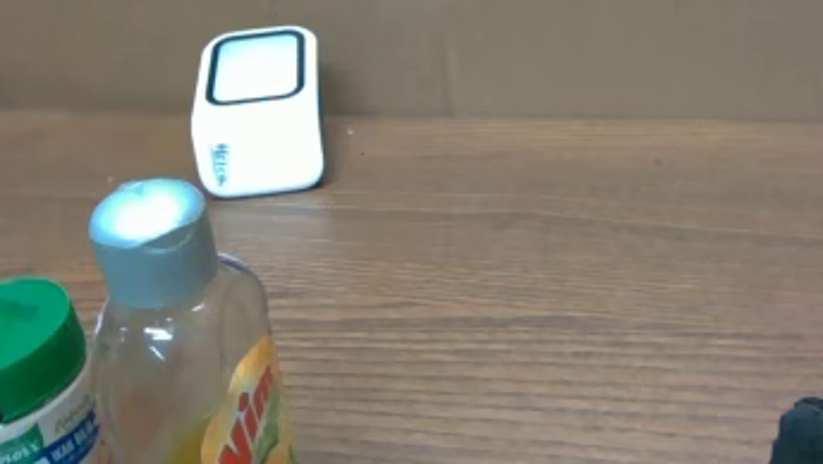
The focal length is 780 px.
If the gripper needs to reach the bottle at (185, 359), does it go right or left from the camera's viewpoint?
A. right
B. left
=> B
Would pushing the bottle at (185, 359) toward the gripper mean moving it leftward in the camera's view?
A. no
B. yes
=> A
